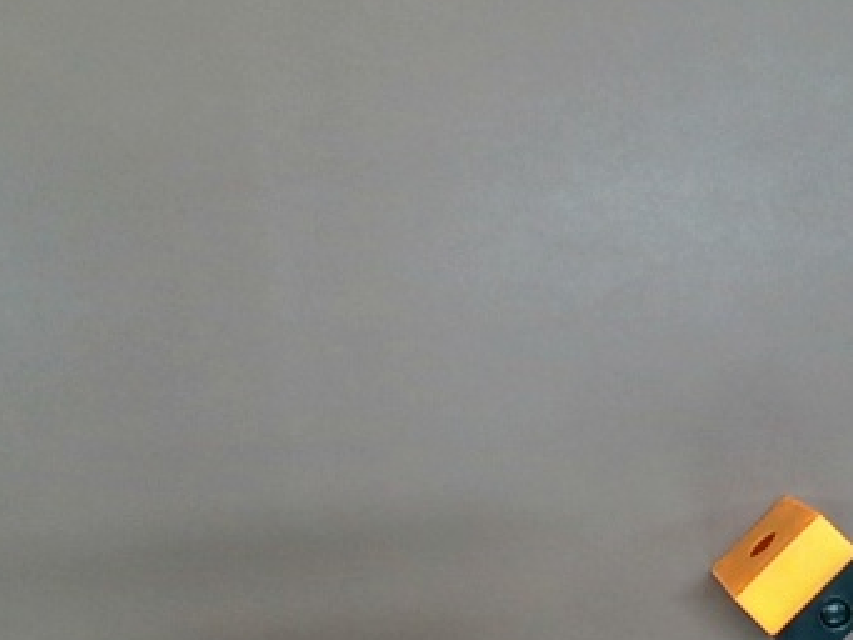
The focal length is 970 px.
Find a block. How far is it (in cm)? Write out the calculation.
Pixel: (806, 583)
Edges: (751, 529), (851, 630)
Apparent size = √((851 − 751)² + (630 − 529)²) = 142 px
Physical size ≈ 8.9 cm
Distance = focal length × physical size / apparent size = 970 × 8.9 / 142 = 60.8 cm
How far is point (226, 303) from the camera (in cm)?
62.9
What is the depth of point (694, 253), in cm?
62.3
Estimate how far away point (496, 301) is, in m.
0.63
